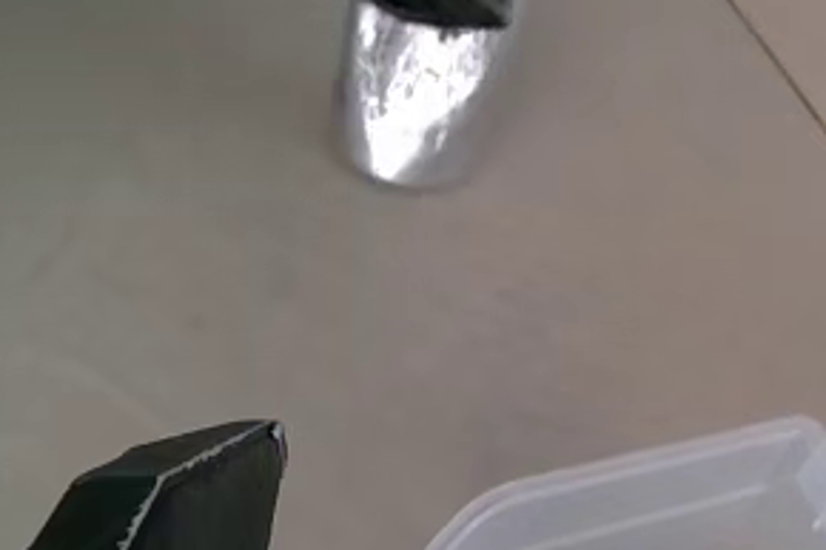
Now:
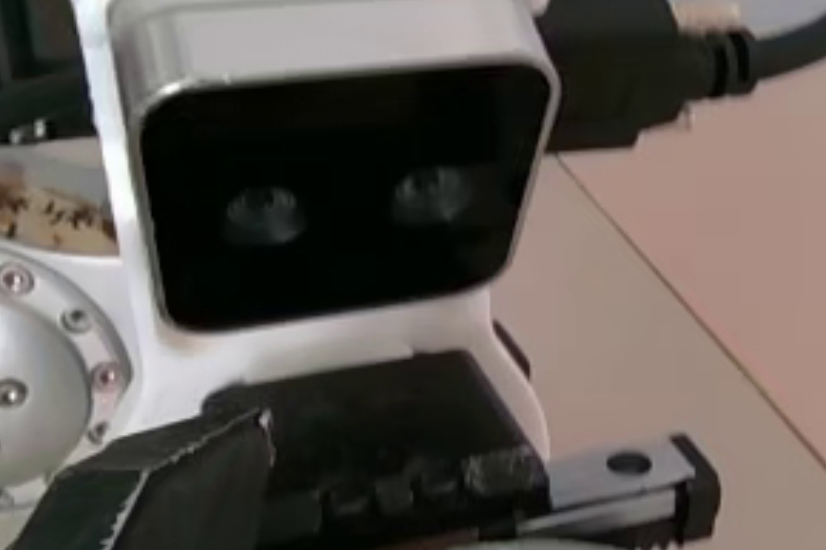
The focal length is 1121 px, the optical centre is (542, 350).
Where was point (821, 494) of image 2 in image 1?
[691, 9]
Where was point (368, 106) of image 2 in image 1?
out of view
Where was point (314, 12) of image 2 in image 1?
out of view
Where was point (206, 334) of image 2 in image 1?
out of view
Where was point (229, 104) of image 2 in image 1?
out of view
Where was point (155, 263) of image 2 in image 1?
out of view
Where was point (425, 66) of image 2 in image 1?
out of view
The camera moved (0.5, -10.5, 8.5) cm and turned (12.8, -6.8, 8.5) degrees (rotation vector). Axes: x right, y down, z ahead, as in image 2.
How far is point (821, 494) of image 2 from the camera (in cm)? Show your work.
Same point in image 1: (691, 9)
Lens distortion: small
Without the rotation = (691, 9) rotated by (-12.8, 6.8, -8.5) degrees = (787, 237)
Disparity in y = 237 - 494 = -257 px
Pixels from centre = 237 - 350 = -113 px
Depth = (focal length * move down - pixels from centre * move ahead) / disparity = (1121 * (-10.5) - (-113) * 8.5) / (-257) = (-11770.5 - (-960.5)) / (-257) = -10810 / (-257) = 42.1 cm
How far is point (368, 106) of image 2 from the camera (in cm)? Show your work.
Same point in image 1: out of view, so can't triangulate
Depth ≈ 10.7 cm
